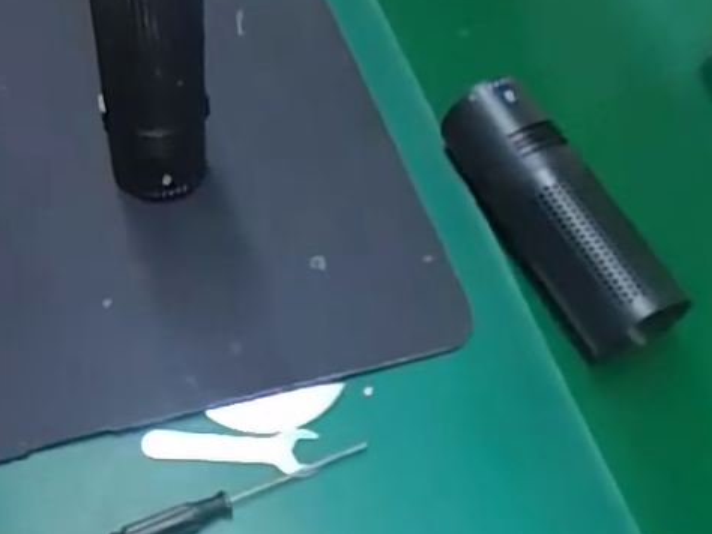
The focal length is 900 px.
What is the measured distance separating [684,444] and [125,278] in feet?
3.97

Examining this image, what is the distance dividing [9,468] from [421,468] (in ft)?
0.66

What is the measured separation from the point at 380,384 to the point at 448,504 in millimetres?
68

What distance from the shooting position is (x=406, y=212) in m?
0.52

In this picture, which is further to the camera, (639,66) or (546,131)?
(639,66)

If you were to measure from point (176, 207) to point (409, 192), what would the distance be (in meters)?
0.13

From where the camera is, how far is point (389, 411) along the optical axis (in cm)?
45.9

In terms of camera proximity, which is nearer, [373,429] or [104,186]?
[373,429]

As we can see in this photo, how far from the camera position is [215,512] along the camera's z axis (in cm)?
41.4

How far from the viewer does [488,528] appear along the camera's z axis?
1.458ft

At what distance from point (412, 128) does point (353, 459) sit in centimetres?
21.7

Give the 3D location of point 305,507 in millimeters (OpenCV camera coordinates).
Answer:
(-25, 117, 431)

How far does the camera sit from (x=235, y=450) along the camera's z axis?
433 millimetres

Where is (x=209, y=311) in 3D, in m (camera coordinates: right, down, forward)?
(-0.089, 0.027, 0.534)

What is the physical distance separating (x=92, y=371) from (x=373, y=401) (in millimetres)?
205

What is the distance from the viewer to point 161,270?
20.73 inches

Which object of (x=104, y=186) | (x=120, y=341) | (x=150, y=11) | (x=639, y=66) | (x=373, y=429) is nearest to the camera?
(x=150, y=11)

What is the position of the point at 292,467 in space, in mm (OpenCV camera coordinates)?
(-31, 97, 433)

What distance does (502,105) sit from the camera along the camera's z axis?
530mm

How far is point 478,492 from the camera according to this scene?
451mm

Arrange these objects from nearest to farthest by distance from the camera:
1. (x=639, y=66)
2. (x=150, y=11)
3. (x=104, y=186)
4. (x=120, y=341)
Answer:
1. (x=150, y=11)
2. (x=104, y=186)
3. (x=120, y=341)
4. (x=639, y=66)

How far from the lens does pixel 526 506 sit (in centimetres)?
45.1

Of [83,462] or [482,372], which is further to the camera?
[482,372]
